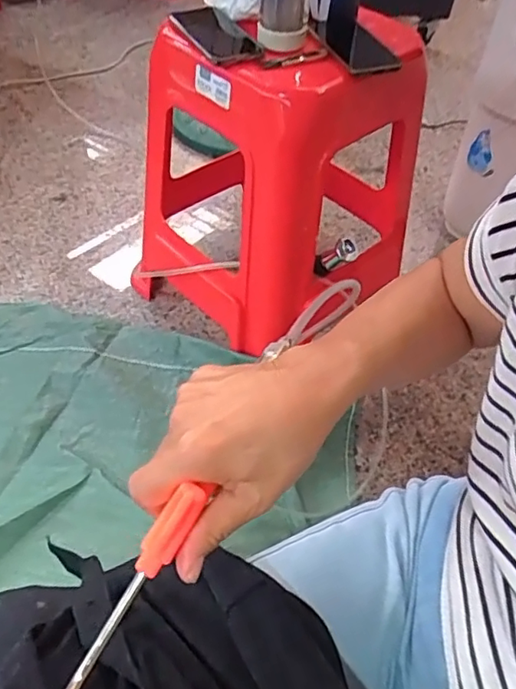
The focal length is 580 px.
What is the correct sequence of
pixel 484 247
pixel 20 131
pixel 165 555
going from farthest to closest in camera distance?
pixel 20 131 → pixel 484 247 → pixel 165 555

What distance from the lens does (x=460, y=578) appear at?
404 mm

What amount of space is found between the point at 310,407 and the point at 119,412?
70.4 cm

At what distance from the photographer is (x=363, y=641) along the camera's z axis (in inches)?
17.40

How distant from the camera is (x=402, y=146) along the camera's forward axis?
0.909 metres

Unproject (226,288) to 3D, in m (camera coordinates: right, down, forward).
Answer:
(-0.051, -0.090, 0.941)

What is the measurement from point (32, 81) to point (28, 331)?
0.945 meters

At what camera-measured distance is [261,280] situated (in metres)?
0.853

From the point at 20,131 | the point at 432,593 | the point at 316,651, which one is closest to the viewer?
the point at 316,651

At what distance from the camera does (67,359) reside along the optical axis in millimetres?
1011

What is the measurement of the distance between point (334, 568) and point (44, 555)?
51.5 centimetres

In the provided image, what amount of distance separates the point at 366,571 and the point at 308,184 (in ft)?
1.709

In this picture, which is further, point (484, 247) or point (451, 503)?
point (451, 503)

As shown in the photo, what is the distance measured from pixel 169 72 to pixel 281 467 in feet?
2.317

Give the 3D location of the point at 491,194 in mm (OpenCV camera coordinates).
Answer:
(426, -274, 1082)

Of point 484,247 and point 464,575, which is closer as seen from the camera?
point 484,247

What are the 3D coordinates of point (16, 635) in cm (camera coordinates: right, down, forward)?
(-15.4, 18.6, 36.8)

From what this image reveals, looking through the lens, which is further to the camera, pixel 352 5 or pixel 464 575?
pixel 352 5

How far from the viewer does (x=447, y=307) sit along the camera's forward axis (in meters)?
0.424

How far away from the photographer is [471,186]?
1.114 m

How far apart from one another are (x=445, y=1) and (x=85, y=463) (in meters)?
1.836

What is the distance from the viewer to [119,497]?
2.857 feet

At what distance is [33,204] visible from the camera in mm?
1316
